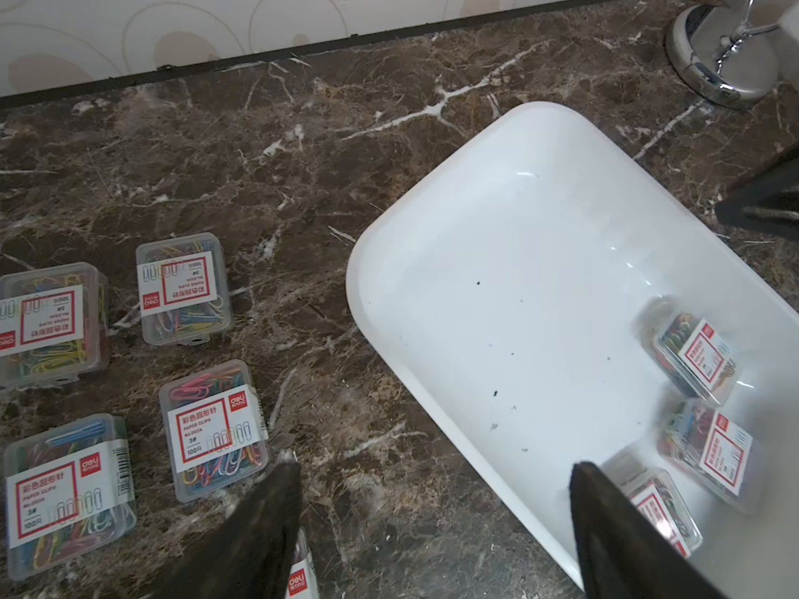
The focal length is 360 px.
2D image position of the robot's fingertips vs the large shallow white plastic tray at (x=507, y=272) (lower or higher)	lower
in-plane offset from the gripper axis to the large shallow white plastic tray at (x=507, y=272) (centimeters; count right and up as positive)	6.5, -5.1
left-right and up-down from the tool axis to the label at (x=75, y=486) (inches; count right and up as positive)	-8.1, -4.1
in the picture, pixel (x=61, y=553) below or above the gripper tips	below
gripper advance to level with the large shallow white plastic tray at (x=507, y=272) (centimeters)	22.5
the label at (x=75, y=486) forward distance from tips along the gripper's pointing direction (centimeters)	7.1
